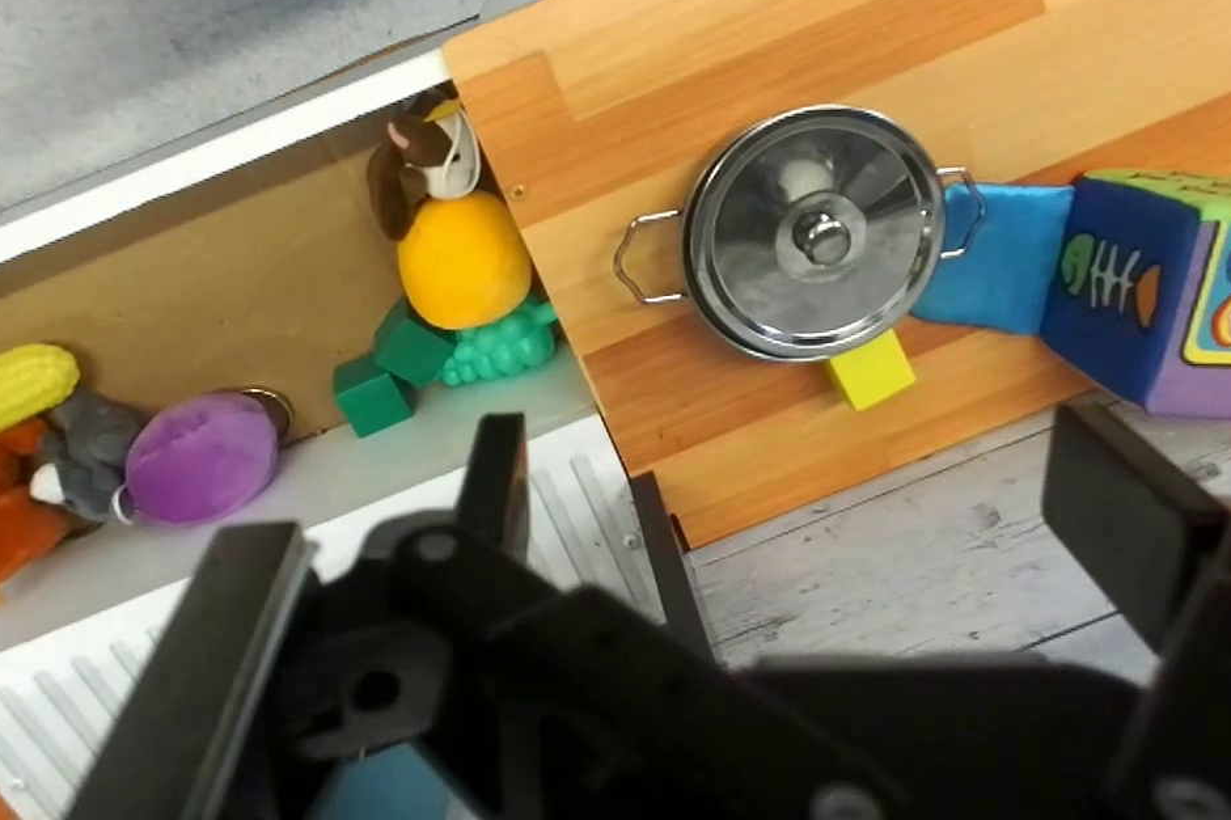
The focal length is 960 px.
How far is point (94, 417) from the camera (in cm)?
47.2
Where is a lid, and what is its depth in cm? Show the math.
Position in the image: (813, 232)
Opposite edges: (685, 233), (942, 233)
Size in the image = 942 - 685 = 257 px
Physical size ~ 10.2 cm
Depth = focal length * physical size / size in the image = 960 * 10.2 / 257 = 38.1 cm
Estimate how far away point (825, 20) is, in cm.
36.5
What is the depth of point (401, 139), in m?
0.409
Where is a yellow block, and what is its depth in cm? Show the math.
Position in the image: (871, 372)
Opposite edges: (839, 387), (905, 356)
Size in the image = sqrt((905 - 839)**2 + (387 - 356)**2) = 73 px
Physical size ~ 3.1 cm
Depth = focal length * physical size / size in the image = 960 * 3.1 / 73 = 40.8 cm
